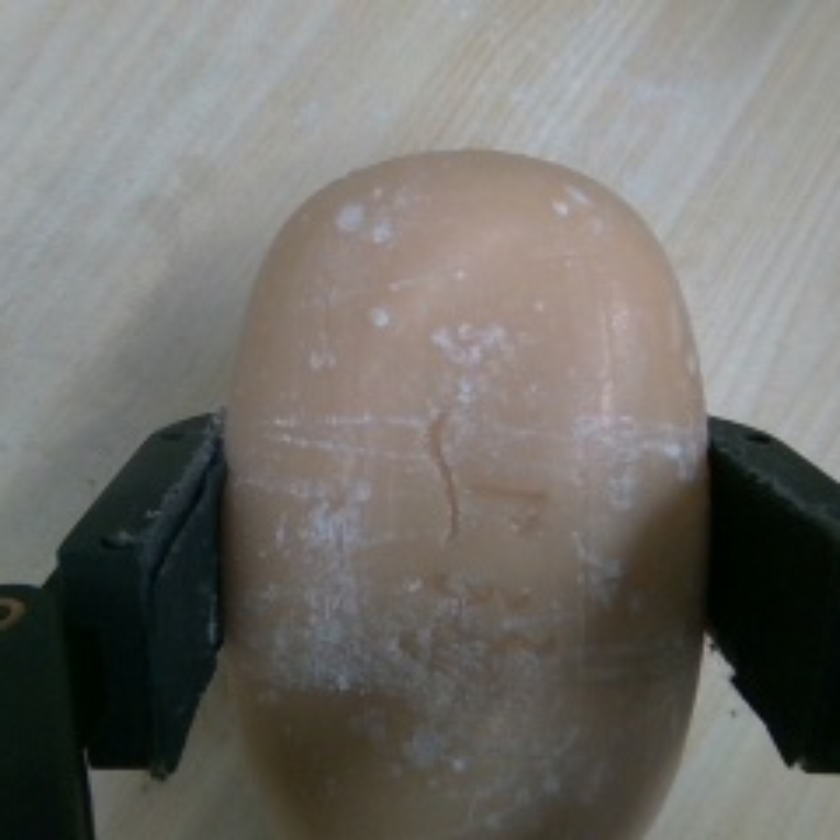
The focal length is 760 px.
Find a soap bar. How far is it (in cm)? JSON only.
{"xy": [467, 421], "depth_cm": 7.1}
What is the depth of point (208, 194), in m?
0.139
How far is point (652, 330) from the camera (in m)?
0.076
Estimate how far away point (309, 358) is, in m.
0.073
